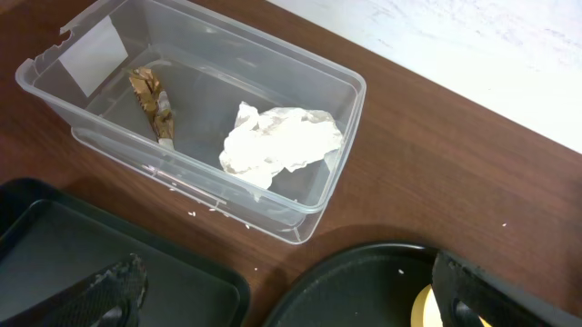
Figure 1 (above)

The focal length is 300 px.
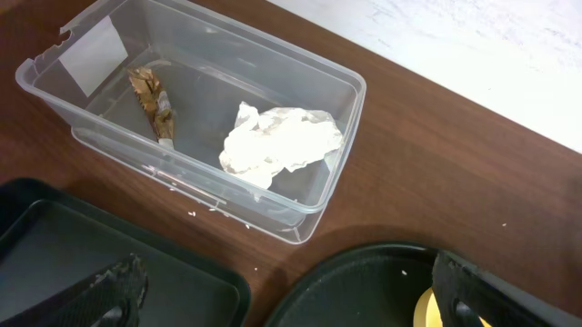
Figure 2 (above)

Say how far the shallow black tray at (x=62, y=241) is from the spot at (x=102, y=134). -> 11.9 centimeters
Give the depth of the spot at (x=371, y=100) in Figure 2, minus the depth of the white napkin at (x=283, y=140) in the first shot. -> 13.0 centimeters
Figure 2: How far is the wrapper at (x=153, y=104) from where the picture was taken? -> 38.0 centimeters
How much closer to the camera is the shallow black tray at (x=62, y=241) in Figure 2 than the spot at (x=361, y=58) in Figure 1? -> 21.1 centimeters
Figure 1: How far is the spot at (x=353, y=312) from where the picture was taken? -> 32.7 centimeters
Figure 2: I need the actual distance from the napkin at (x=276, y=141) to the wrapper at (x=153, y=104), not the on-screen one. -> 17.1 centimeters
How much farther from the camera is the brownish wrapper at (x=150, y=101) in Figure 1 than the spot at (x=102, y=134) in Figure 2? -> 5.7 centimeters
